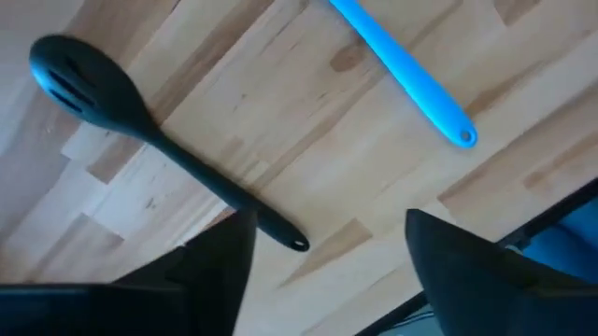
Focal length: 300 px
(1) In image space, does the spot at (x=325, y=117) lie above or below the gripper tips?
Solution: Above.
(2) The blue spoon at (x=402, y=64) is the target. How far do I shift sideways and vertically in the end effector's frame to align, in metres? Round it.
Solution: 0.06 metres right, 0.05 metres up.
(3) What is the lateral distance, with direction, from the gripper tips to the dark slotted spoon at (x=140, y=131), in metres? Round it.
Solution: 0.14 metres left.
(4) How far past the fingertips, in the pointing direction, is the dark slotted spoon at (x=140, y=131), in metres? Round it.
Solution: 0.13 metres.
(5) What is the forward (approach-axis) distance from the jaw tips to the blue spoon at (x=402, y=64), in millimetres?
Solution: 139 millimetres.
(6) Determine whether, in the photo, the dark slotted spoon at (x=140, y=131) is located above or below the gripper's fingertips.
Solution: Above.
